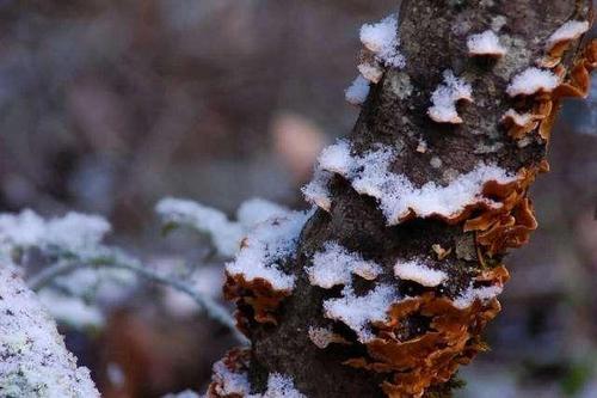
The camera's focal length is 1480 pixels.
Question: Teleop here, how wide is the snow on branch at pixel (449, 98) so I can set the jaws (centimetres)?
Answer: 1.8

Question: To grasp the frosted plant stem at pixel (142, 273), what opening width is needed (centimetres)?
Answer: 0.5

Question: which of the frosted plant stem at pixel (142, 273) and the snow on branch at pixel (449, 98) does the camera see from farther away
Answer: frosted plant stem

